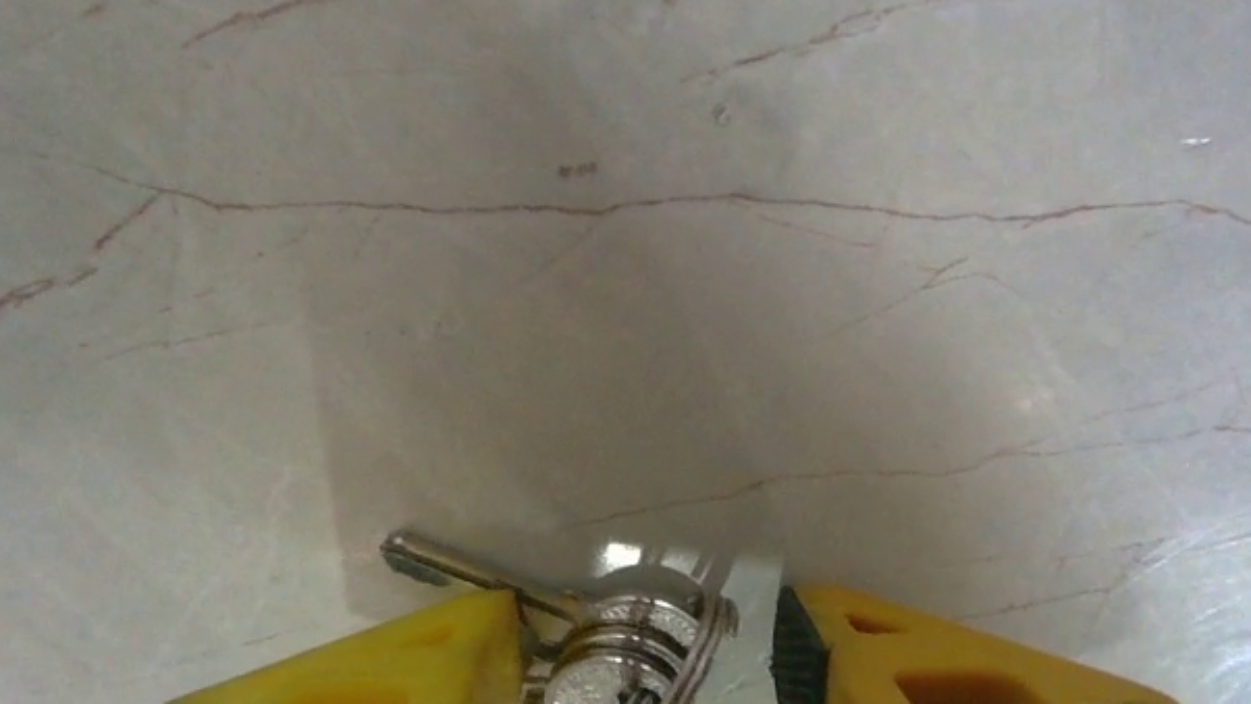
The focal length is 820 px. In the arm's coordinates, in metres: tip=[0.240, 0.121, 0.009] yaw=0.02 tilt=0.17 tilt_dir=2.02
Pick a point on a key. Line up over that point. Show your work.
Key: at (628, 644)
Spot straight below the gripper: (649, 632)
Error right in the picture ≈ -0.002 m
Error up in the picture ≈ -0.001 m
Picture right, in the arm's axes = (cos(yaw), sin(yaw)) = (cos(0.02), sin(0.02)) = (1.000, 0.020)
Picture up, in the arm's axes = (-sin(yaw), cos(yaw)) = (-0.020, 1.000)
Move = error right * picture right + error up * picture up = -0.002 * (1.000, 0.020) + (-0.001) * (-0.020, 1.000) = (-0.002, -0.001) m
Target = tip + move = (0.240, 0.121) + (-0.002, -0.001) = (0.238, 0.120) m
Distance to move = sqrt((-0.002)^2 + (-0.001)^2) = 0.002 m
Lined up before the move (within 0.02 m)? 0.002 < 0.02, so yes
